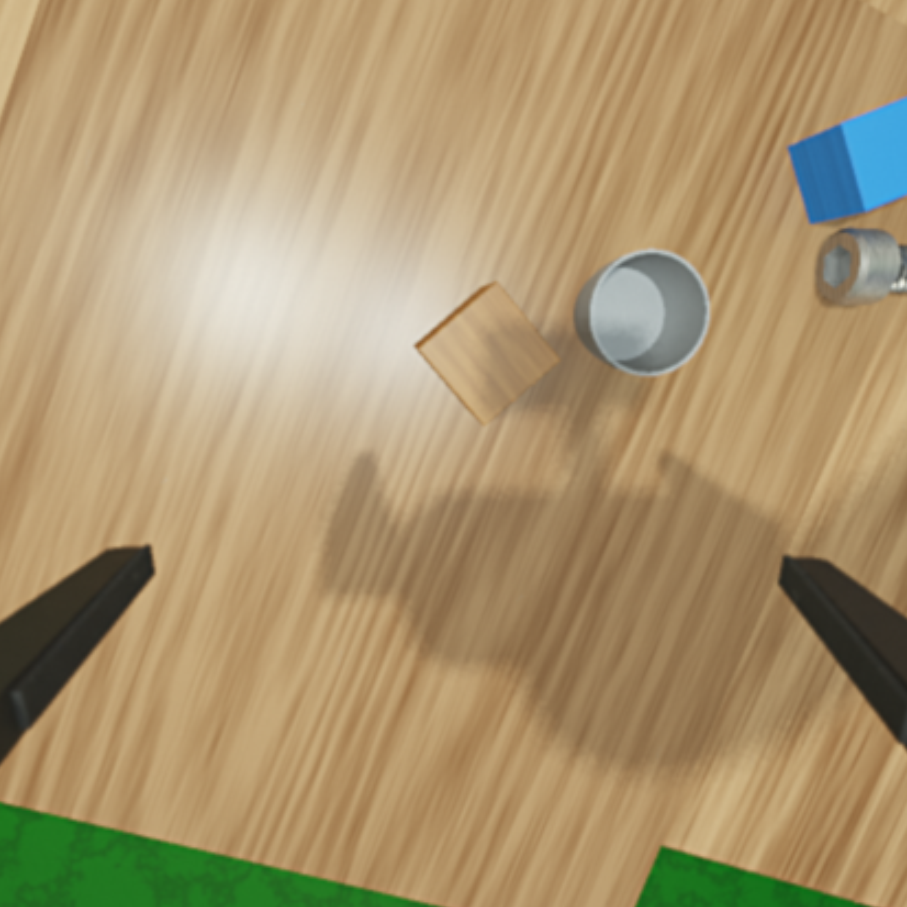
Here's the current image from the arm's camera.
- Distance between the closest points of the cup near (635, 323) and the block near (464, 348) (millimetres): 15
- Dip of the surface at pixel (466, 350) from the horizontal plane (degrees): 0
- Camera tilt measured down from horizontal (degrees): 77
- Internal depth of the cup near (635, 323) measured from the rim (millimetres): 30
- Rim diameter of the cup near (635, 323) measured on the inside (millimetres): 44
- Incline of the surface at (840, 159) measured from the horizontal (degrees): 89
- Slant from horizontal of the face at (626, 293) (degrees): 0
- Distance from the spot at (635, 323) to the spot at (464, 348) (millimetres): 84
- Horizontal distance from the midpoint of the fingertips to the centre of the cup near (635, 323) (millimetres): 96
